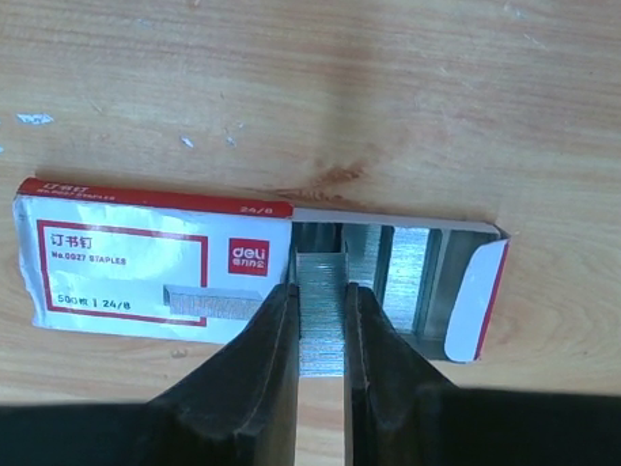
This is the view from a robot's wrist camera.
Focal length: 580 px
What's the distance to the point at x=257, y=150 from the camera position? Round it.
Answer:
roughly 15 cm
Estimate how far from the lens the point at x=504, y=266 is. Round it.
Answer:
roughly 16 cm
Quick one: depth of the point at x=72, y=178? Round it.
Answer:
roughly 15 cm
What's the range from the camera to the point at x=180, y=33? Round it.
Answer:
roughly 14 cm
